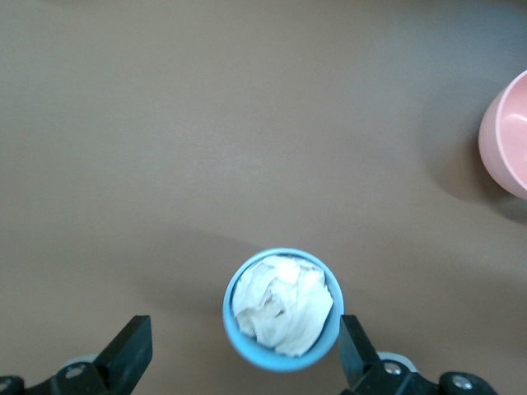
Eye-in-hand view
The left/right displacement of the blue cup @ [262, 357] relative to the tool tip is 0.3 in to the right.
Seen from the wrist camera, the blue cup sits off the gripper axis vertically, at 2.0 in down.
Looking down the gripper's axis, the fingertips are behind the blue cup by 2.0 in.
